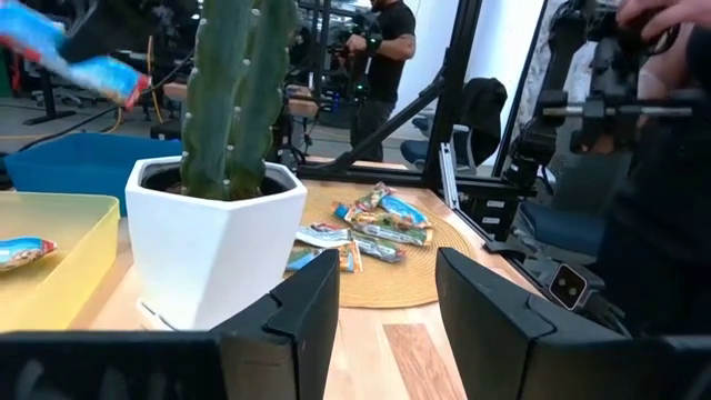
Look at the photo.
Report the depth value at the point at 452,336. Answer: 92 mm
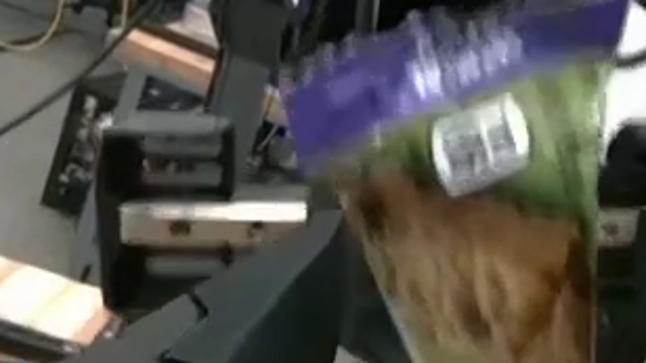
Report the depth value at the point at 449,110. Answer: 83 mm
